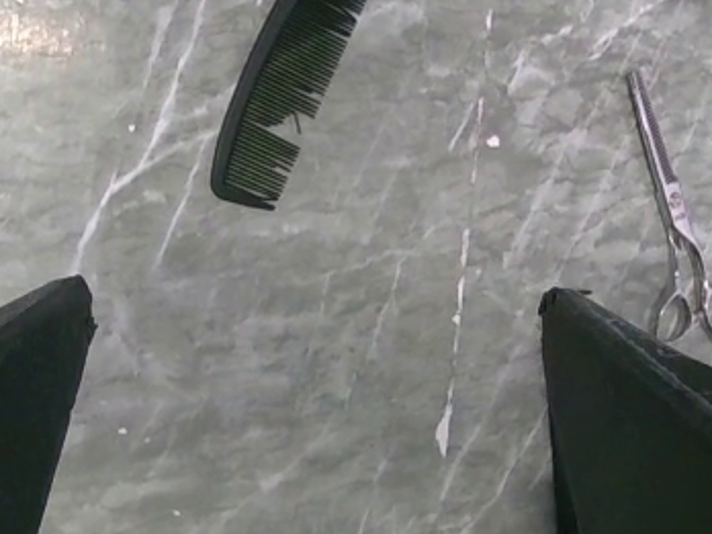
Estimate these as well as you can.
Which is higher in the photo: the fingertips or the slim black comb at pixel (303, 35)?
In the photo, the slim black comb at pixel (303, 35) appears higher than the fingertips.
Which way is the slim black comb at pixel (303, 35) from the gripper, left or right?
Aligning the TCP with the slim black comb at pixel (303, 35) requires a shift to the left.
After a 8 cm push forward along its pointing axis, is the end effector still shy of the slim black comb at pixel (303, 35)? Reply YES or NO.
YES
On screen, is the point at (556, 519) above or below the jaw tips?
In the frame, the point at (556, 519) is below the jaw tips.
